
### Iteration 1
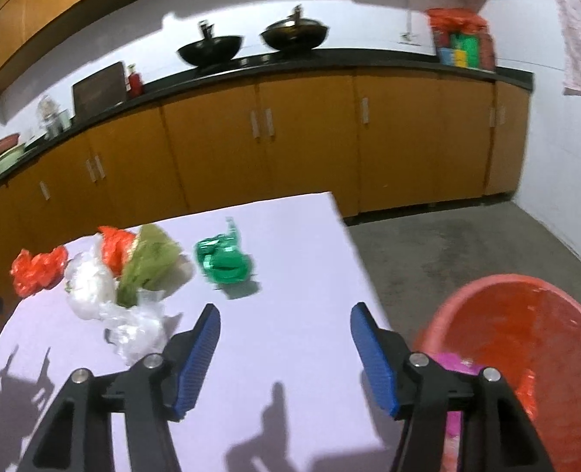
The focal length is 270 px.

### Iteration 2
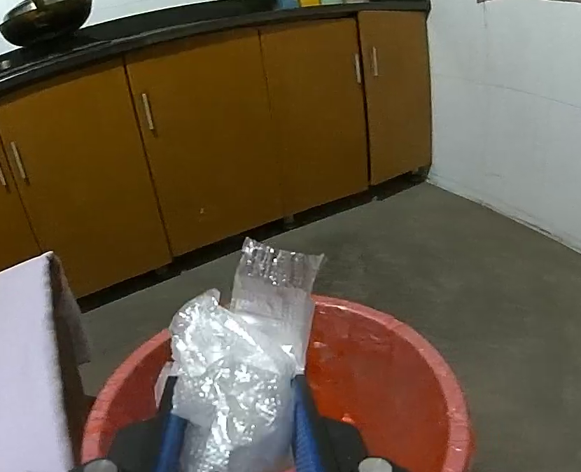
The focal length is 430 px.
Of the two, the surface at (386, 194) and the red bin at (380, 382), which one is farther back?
surface at (386, 194)
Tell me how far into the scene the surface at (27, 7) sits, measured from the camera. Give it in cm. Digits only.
98.2
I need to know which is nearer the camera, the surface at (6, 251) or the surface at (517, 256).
surface at (6, 251)
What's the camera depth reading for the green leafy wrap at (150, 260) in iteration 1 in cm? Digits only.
25.4
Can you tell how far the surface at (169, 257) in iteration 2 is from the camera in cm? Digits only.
133.1
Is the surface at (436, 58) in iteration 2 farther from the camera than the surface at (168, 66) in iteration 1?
Yes.
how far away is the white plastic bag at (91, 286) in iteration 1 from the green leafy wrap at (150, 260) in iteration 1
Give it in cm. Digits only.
7.3
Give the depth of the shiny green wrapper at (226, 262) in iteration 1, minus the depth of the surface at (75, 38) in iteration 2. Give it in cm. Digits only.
-90.7
